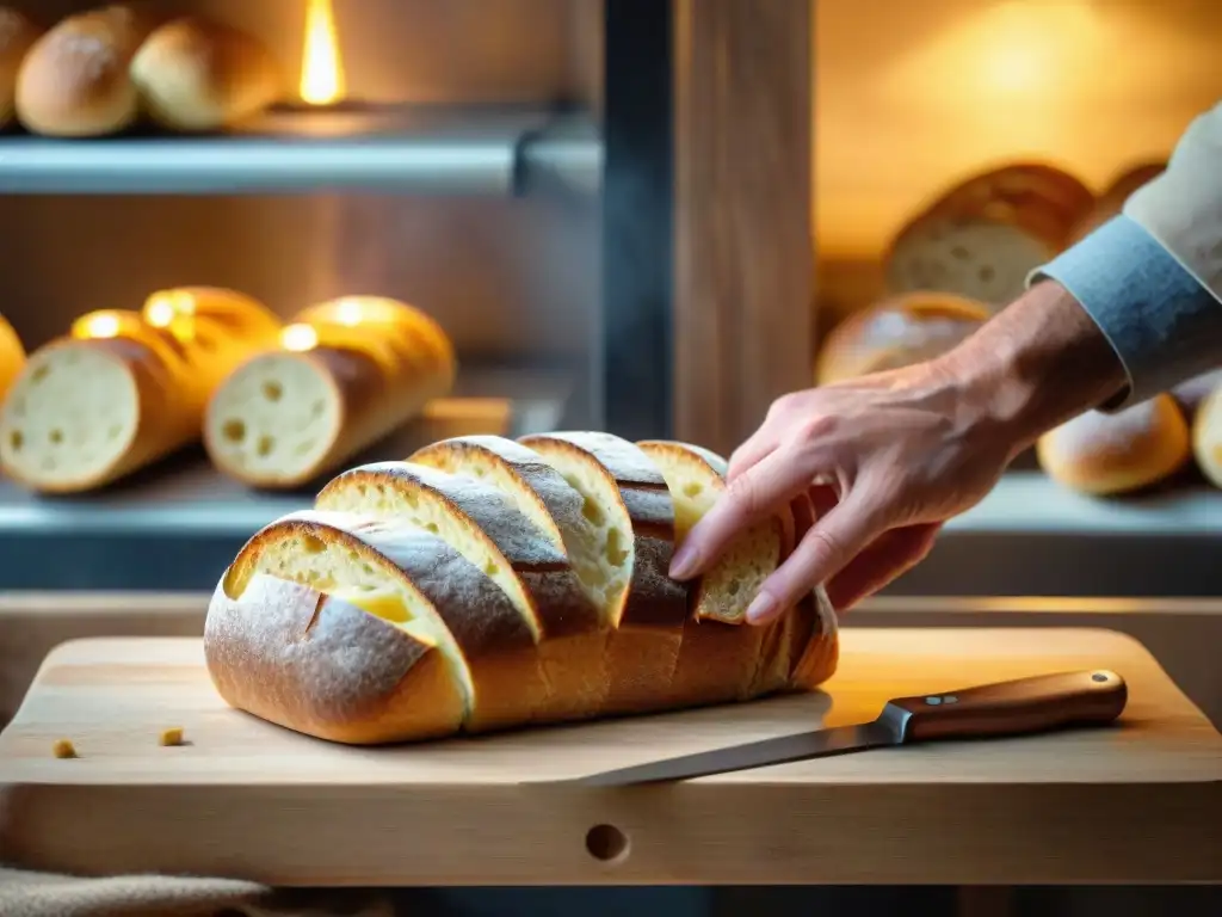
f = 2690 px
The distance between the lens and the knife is 4 ft.
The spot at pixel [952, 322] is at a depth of 5 ft.
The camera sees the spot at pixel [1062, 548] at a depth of 5 ft.
